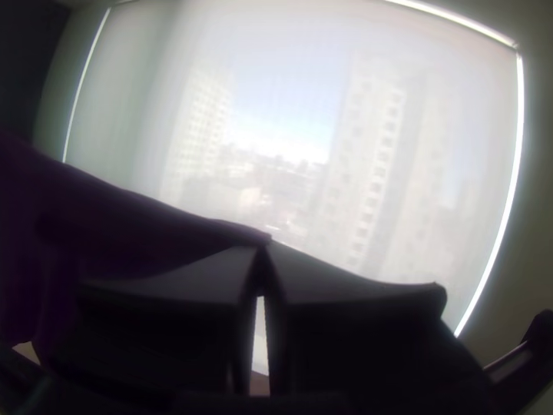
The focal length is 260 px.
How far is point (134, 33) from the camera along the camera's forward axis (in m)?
0.871

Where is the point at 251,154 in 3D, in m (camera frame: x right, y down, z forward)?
(-0.077, -0.164, 0.798)

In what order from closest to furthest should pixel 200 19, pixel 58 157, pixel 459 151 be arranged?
pixel 459 151 < pixel 200 19 < pixel 58 157

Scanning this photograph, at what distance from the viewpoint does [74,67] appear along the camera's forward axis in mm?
990

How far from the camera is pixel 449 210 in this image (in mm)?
676

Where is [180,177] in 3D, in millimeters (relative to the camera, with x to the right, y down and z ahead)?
(-329, -98, 864)

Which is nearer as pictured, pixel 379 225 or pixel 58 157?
pixel 379 225

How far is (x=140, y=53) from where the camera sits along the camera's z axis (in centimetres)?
87.2

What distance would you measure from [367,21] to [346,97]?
291 millimetres

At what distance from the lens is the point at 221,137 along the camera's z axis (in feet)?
2.676

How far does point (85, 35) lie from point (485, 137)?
194.0 cm

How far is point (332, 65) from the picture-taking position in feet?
2.337

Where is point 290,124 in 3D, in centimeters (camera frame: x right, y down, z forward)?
(4.4, -24.8, 76.1)

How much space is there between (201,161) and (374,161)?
54.6 cm

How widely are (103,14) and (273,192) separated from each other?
137.6 cm

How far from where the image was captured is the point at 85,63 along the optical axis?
962 mm

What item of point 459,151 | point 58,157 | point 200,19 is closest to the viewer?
point 459,151

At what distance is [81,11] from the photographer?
977 millimetres

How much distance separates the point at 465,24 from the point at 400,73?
358mm

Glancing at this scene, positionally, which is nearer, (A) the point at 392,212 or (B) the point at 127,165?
(A) the point at 392,212

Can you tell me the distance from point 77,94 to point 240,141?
997 mm

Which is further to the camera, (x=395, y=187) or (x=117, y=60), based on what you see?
(x=117, y=60)

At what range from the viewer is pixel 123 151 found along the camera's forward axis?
917 mm
